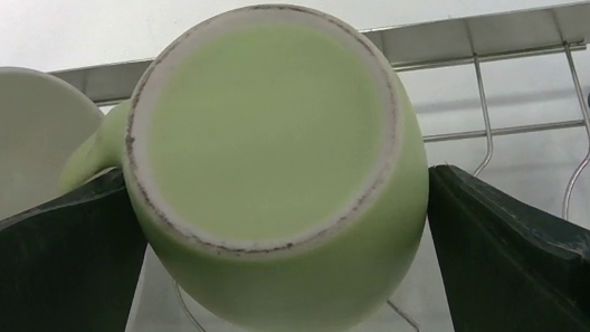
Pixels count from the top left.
[INFO] the green mug at pixel (262,136) left-right offset: 0.5 centimeters left.
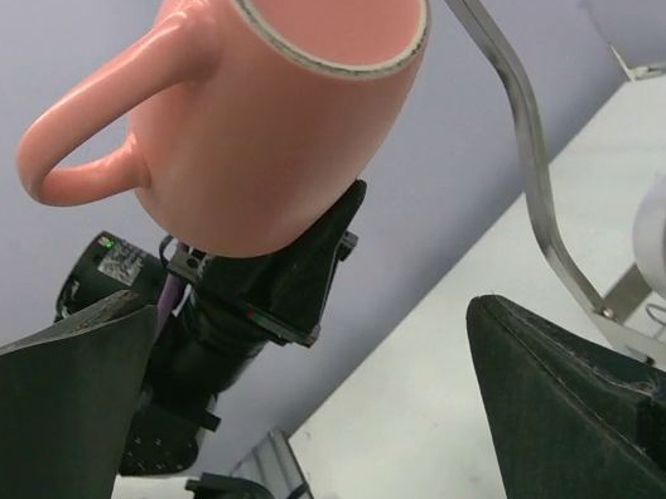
[INFO] the pink mug left-right offset: 1.0 centimeters left.
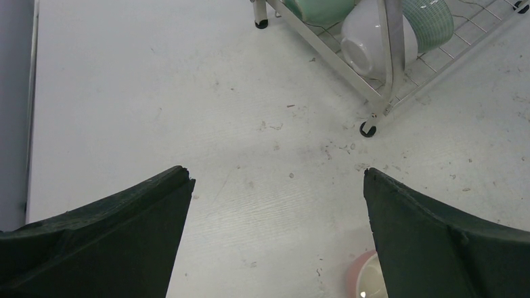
[INFO] the mint-green bowl at pixel (427,13) left-right offset: 18.0 centimeters right.
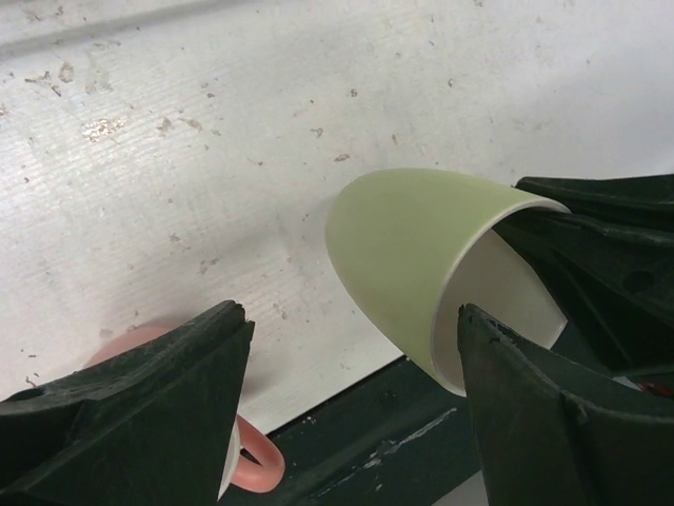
[INFO] the pink mug at pixel (255,477) left-right offset: 5.1 centimeters left.
